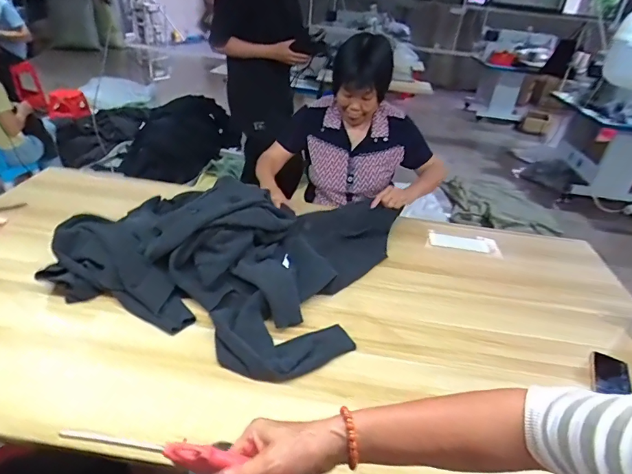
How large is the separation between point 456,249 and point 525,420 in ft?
3.379

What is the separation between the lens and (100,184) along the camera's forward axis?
4.625 feet

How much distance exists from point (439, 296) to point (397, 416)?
0.786 metres

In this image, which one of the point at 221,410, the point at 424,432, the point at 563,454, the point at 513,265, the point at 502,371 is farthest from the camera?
the point at 513,265

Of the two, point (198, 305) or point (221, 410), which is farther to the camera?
point (198, 305)

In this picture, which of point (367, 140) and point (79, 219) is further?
point (367, 140)

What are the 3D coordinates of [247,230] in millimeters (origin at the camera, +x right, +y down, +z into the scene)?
(-174, -16, 1055)

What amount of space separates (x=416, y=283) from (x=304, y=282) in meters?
0.332

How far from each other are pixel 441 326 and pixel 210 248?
612 mm

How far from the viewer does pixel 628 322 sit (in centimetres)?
109.9

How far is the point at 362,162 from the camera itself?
1476mm

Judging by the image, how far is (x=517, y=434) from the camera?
1.299 feet

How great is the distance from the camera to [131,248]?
39.97 inches

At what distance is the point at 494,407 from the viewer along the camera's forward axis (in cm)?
41.0

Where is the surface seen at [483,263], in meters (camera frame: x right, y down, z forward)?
(0.523, 0.082, 1.293)

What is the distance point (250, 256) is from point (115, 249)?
1.073 feet

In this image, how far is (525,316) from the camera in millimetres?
1099

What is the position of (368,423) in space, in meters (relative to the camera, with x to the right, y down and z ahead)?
(0.051, 0.181, 0.403)

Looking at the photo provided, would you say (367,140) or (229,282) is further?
(367,140)

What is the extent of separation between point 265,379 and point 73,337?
1.411ft

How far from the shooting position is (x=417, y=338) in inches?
39.62

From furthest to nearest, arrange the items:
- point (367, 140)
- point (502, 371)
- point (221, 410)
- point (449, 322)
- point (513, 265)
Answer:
point (367, 140) > point (513, 265) > point (449, 322) > point (502, 371) > point (221, 410)

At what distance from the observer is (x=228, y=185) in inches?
42.22
